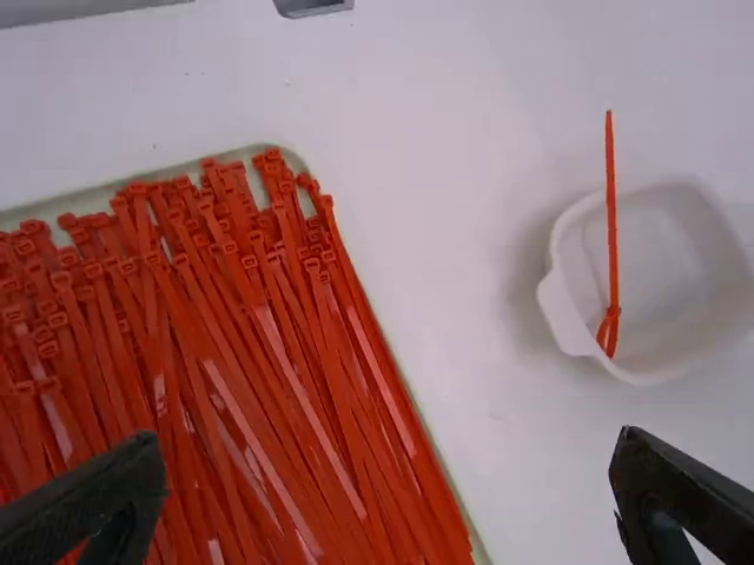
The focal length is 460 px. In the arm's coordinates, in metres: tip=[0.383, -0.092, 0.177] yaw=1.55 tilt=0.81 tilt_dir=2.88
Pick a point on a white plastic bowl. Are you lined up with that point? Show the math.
White plastic bowl: at (683, 272)
Going straight down, the gripper lands at: (311, 444)
Gap right in the picture ≈ 0.323 m
Gap up in the picture ≈ 0.140 m
Picture right, in the arm's axes = (cos(yaw), sin(yaw)) = (cos(1.55), sin(1.55)) = (0.021, 1.000)
Picture up, in the arm's axes = (-sin(yaw), cos(yaw)) = (-1.000, 0.021)
Move = gap right * picture right + gap up * picture up = 0.323 * (0.021, 1.000) + 0.140 * (-1.000, 0.021) = (-0.133, 0.326) m
Goal = tip + move = (0.383, -0.092) + (-0.133, 0.326) = (0.250, 0.234) m
Length of the move = sqrt((-0.133)^2 + 0.326^2) = 0.352 m
Lined up (within 0.02 m)? 0.352 >= 0.02, so no
